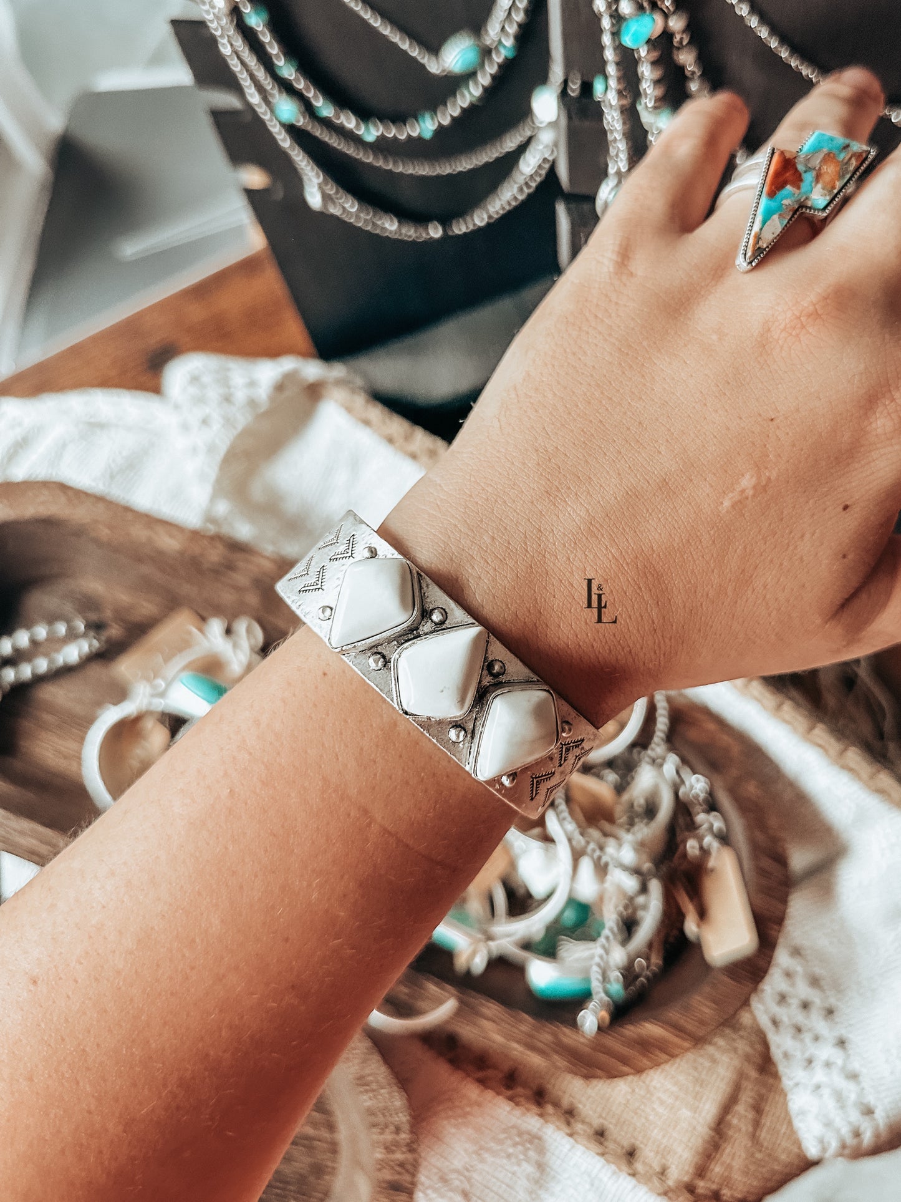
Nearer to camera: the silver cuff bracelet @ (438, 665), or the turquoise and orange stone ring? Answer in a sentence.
It's the silver cuff bracelet.
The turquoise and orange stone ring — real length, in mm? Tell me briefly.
Approximately 31mm.
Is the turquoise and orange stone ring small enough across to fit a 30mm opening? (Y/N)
Y
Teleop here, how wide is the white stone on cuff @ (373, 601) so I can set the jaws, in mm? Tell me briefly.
12mm or so.
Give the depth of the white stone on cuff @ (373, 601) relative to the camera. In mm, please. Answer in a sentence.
I'd say 157mm.
